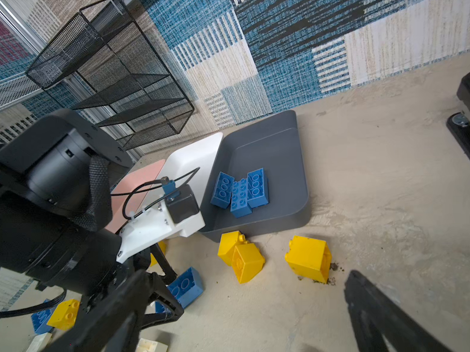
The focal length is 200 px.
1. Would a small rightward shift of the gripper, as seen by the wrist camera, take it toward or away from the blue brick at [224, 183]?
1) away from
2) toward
1
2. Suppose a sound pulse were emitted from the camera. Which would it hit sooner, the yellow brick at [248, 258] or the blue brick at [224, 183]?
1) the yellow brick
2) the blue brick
1
